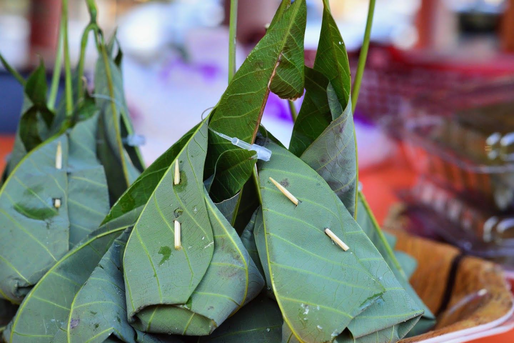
which farther the wooden toothpick at x=285, y=192 vs the bamboo skewer at x=58, y=167: bamboo skewer
distance camera to the leaf-wrapped parcel at x=199, y=256 (cm): 43
